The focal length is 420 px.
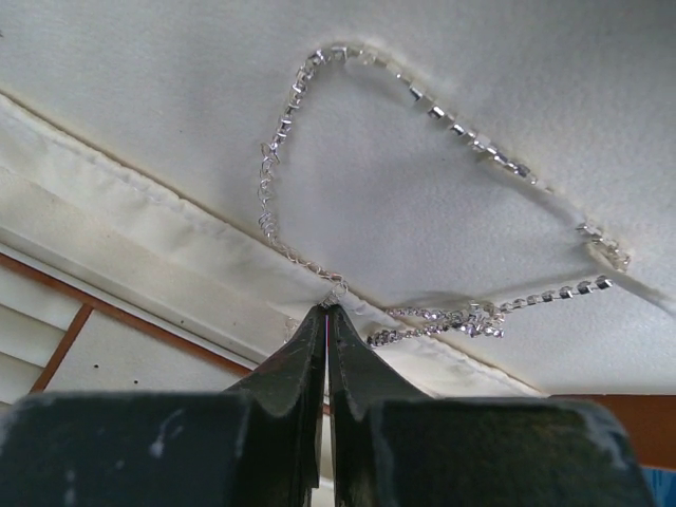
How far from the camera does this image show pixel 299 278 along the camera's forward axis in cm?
12.8

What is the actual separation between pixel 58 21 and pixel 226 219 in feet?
0.182

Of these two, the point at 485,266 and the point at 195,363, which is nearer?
the point at 485,266

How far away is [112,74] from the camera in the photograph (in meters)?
0.079

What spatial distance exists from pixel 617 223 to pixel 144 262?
0.145m

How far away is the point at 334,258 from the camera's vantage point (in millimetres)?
112

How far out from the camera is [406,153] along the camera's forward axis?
0.069 meters

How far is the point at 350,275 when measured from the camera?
118 millimetres

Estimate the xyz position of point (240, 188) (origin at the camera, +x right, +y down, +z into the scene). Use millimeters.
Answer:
(-23, -16, 98)

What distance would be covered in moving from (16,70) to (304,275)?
0.273 feet

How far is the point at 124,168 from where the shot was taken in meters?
0.108

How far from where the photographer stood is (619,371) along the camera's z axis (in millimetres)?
113

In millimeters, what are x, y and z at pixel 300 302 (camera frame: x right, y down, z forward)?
(-13, 16, 145)

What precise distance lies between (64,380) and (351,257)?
11.1 centimetres

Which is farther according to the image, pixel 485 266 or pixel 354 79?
pixel 485 266

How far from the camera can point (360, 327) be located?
0.143 m

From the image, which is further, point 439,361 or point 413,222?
point 439,361
